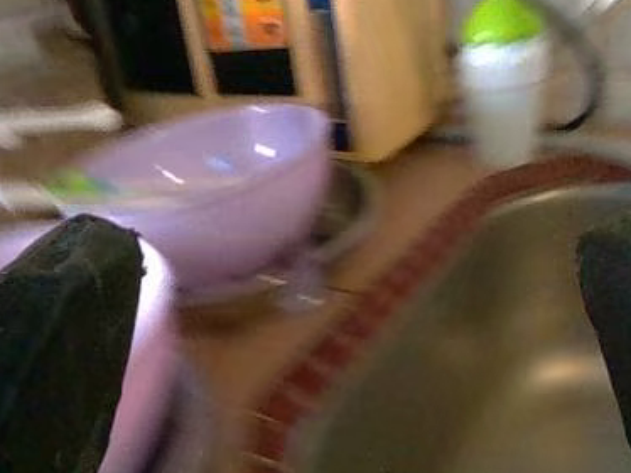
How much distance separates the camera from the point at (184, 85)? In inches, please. around 18.3in
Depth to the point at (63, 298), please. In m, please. around 0.071m
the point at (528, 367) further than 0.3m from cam yes
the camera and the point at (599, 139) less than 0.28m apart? no
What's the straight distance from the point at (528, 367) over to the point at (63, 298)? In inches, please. around 16.1in
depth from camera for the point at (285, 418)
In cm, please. around 26.6cm
